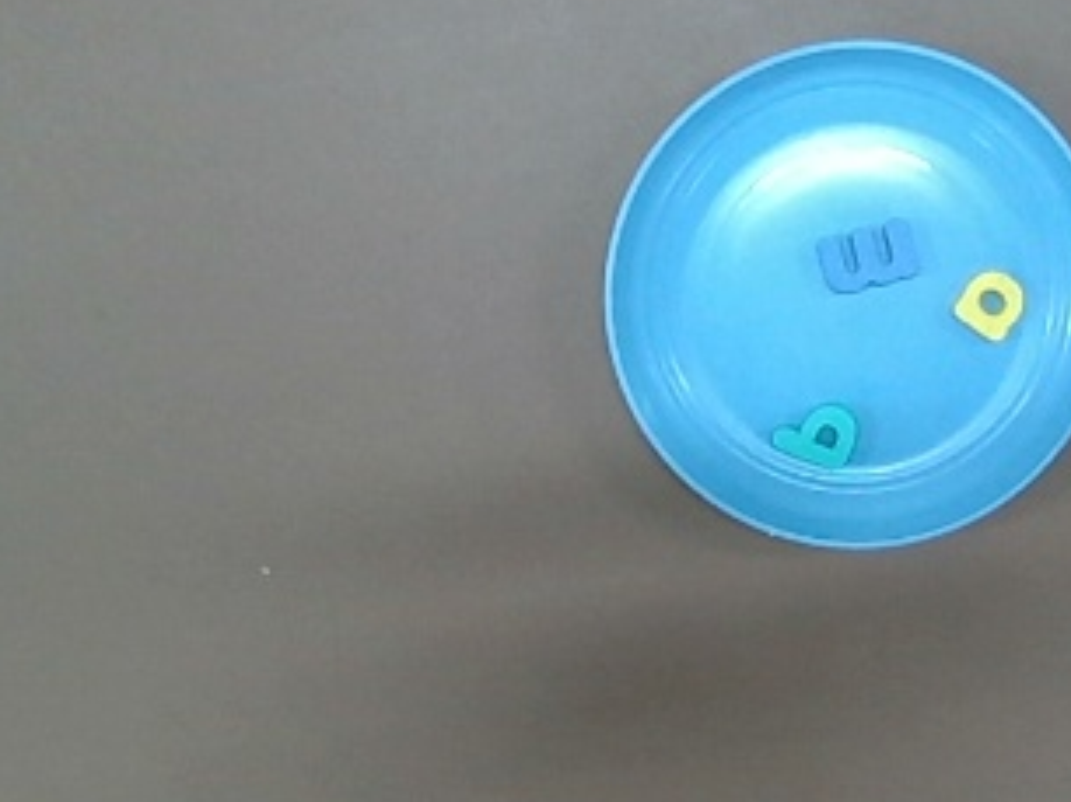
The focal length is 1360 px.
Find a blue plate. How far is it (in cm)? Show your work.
Pixel: (862, 250)
Endpoints: (861, 43), (861, 548)
Apparent size = 548 − 43 = 505 px
Real size ≈ 19.7 cm
Depth = focal length × real size / apparent size = 1360 × 19.7 / 505 = 53.1 cm
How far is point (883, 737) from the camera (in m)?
0.570
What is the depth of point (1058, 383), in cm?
53.8
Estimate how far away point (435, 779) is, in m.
0.572
